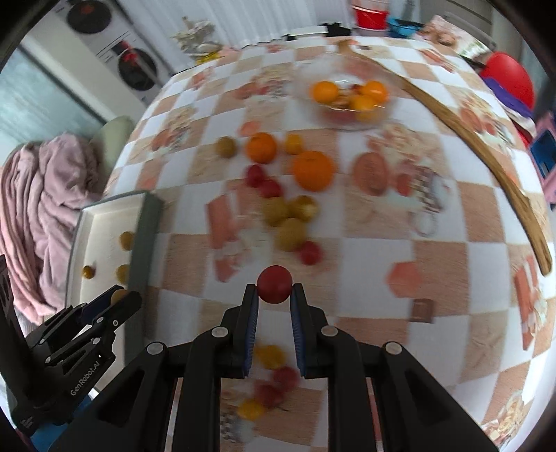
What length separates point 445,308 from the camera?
0.13 meters

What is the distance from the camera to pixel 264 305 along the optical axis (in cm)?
17.8

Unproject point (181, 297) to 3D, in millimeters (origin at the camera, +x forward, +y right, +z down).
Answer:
(205, -96, 64)

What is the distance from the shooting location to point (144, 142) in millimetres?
332

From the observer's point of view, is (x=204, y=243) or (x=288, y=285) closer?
(x=288, y=285)

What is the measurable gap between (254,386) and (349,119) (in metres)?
0.27

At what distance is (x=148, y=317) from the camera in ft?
0.69

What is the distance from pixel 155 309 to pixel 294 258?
0.17 meters

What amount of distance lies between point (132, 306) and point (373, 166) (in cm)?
25.7

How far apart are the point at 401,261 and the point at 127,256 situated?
317 mm

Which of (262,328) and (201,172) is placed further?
(201,172)

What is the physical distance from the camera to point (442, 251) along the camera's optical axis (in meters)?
0.14

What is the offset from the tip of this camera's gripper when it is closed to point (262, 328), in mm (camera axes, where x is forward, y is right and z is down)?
(43, -10, 42)

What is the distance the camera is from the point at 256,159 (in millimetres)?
209

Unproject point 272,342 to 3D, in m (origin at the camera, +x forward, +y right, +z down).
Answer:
(0.166, 0.000, 0.089)

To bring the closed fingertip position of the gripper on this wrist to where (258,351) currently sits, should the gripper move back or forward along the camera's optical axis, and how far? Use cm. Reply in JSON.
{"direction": "forward", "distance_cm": 3.7}

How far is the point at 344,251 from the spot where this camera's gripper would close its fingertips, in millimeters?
77

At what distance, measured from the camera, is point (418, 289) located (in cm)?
14.2

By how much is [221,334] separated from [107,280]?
28.4 cm

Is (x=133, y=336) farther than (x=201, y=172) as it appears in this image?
No

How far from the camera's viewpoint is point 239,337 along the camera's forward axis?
0.237ft

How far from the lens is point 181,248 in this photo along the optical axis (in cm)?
22.3

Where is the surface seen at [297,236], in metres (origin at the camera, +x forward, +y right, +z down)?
(0.169, 0.020, -0.001)

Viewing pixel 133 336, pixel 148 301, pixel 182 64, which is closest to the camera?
pixel 133 336

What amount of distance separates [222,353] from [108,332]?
10.8 centimetres

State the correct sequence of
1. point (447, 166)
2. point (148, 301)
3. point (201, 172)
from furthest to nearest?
point (201, 172)
point (148, 301)
point (447, 166)

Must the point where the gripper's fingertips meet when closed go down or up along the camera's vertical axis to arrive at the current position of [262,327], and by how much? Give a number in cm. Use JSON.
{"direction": "down", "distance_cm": 4.1}
